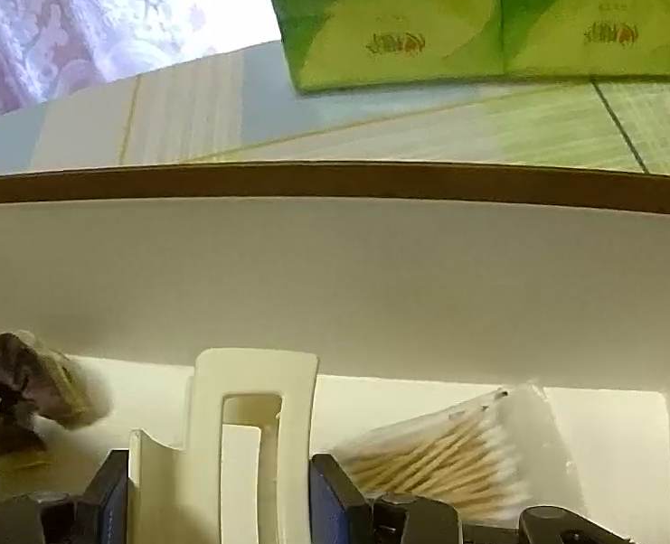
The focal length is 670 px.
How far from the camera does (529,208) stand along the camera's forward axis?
194mm

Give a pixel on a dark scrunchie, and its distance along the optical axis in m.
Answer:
(29,383), 0.262 m

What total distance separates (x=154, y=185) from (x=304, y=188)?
49 mm

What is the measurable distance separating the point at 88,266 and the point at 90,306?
2.8 cm

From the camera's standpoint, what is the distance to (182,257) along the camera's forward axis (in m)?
0.235

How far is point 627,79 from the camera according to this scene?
1.283ft

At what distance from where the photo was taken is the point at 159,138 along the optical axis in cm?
41.0

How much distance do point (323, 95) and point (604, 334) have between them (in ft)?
0.805

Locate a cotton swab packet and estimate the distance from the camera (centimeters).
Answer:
(449, 451), 24.3 centimeters

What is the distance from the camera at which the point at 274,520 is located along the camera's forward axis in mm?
133

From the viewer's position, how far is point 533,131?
374 mm

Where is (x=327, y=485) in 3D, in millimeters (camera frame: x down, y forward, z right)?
(38, 118, -1)

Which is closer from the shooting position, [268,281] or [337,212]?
[337,212]

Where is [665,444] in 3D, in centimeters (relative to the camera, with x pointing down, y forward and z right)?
(6.6, 24.6, 13.7)

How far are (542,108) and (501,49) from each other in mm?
42

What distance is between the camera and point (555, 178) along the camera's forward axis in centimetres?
18.8

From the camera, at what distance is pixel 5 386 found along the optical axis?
0.262m

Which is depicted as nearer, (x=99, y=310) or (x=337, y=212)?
(x=337, y=212)

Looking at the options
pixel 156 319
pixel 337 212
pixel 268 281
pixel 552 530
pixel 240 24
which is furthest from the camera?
pixel 240 24
